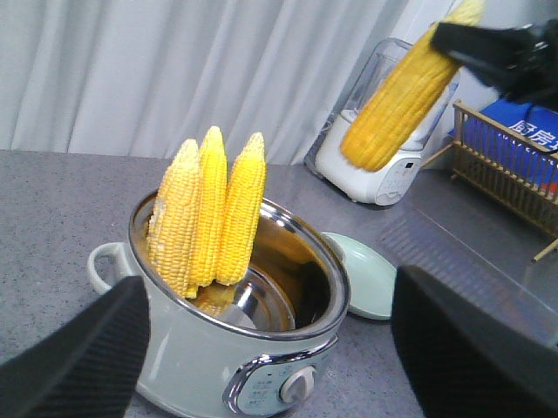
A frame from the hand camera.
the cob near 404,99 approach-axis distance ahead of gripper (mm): 276
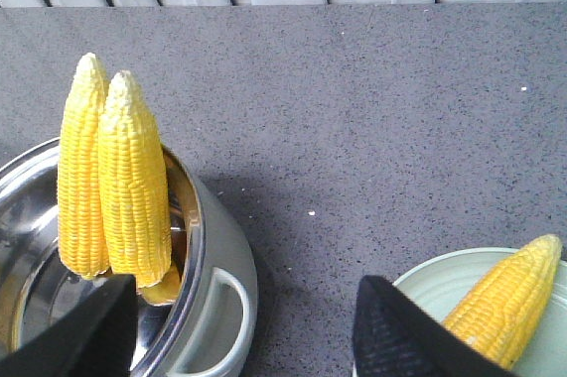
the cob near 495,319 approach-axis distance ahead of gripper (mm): 161
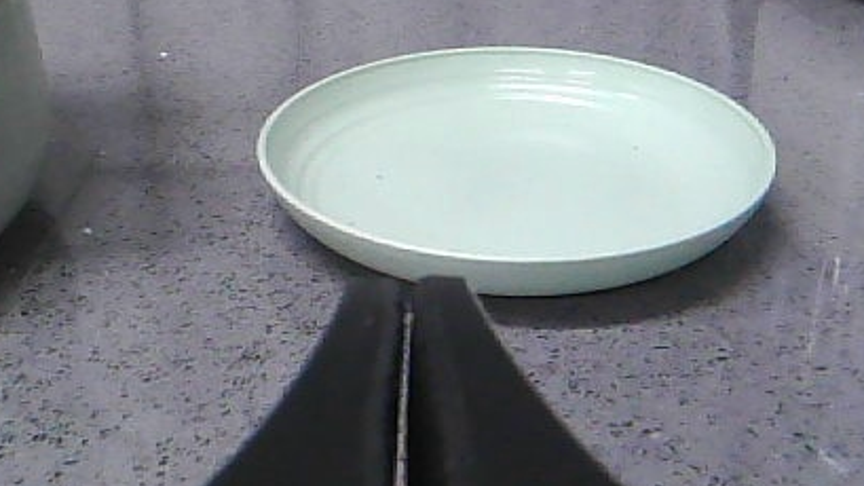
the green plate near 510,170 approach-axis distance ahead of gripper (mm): 293
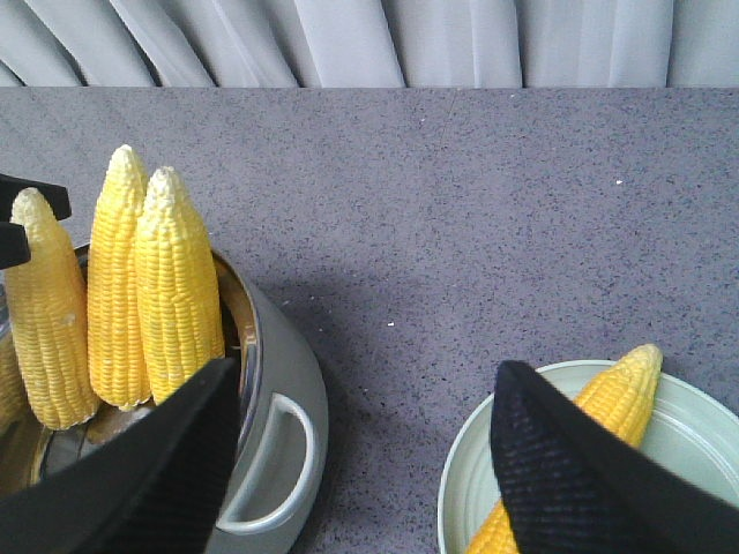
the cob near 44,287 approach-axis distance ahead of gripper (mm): 230
